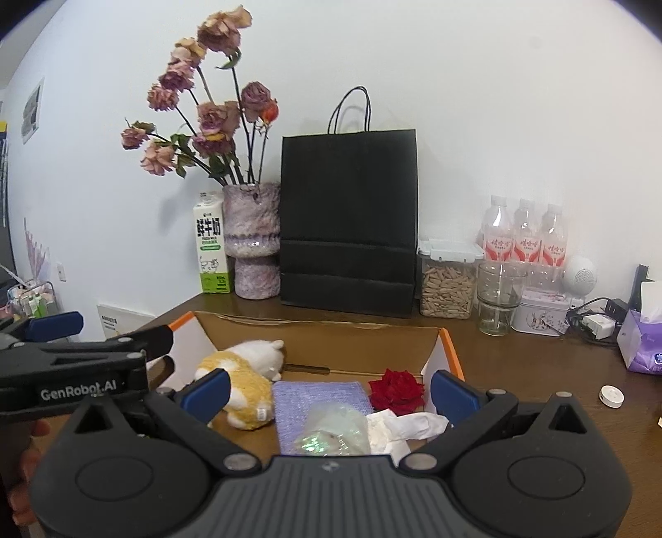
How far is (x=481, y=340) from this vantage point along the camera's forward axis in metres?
0.449

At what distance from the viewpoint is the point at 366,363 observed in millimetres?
369

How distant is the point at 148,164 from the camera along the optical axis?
467mm

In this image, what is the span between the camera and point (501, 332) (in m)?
0.462

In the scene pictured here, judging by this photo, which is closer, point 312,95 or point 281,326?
point 281,326

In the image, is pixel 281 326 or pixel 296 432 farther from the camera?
pixel 281 326

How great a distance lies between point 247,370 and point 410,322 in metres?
0.317

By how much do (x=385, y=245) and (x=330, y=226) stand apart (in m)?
0.103

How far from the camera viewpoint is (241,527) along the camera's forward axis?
37 millimetres

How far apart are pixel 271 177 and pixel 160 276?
0.499m

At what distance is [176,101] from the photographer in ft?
1.555

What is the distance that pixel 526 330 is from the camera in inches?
18.13

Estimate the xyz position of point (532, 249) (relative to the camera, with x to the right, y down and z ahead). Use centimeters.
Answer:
(37.9, -9.3, 49.0)

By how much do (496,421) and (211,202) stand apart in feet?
2.227

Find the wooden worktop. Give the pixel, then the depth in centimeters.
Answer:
(517, 360), 38.6 centimeters

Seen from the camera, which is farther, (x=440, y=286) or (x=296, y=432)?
(x=440, y=286)

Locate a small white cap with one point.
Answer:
[611,396]

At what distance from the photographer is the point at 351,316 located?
55.5cm

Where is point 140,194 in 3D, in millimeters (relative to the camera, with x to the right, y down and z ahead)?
(-600, -326, 789)

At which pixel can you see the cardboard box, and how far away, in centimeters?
(319,335), 37.0 centimeters
